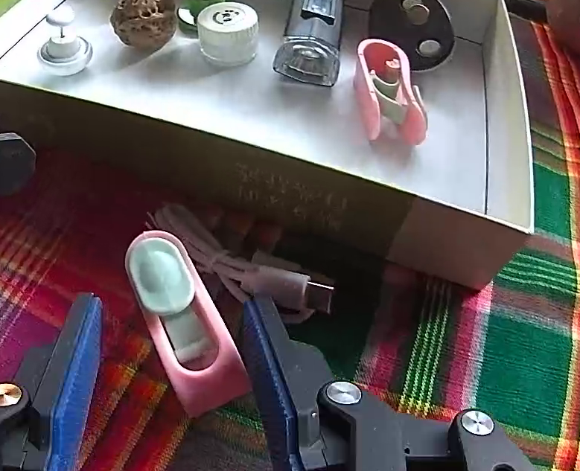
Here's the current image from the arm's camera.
What's the distance to the point at (147, 258) from the camera position? Use a full sentence. -> Seen from the camera, the point at (147, 258) lies at a depth of 4.5 inches.
Please estimate how far the point at (380, 13) lies from the point at (19, 200). Use a full sentence. -> Measured point to point, the point at (380, 13) and the point at (19, 200) are 7.0 inches apart.
Where in the image can you see a pink clip? (Use n/a if it's out of view.) -> (183, 326)
